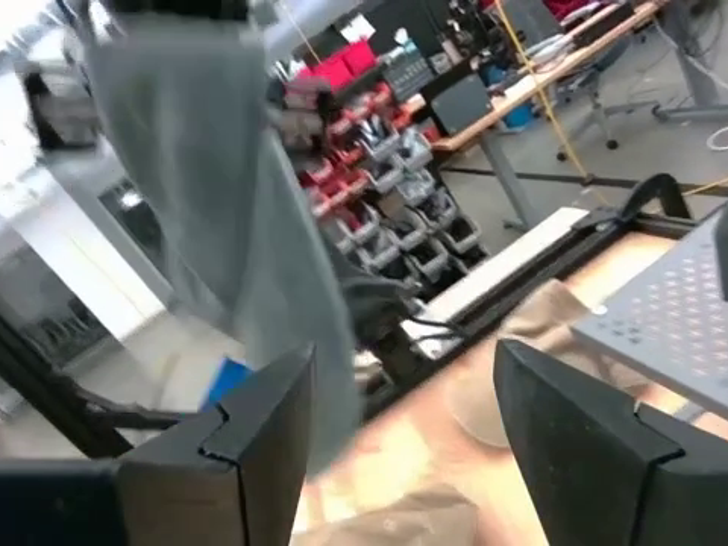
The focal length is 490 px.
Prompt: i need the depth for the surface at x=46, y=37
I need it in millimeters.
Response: It's 3911 mm away.

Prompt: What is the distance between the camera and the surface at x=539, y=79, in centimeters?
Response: I'd say 237.6 cm.

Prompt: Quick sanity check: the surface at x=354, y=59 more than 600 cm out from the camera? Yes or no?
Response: no

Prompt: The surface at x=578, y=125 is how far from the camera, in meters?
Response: Maybe 3.779 m.

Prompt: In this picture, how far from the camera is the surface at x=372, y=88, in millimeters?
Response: It's roughly 2550 mm from the lens.

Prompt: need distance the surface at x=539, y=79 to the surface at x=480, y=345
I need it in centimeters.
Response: 210.2 cm or so.

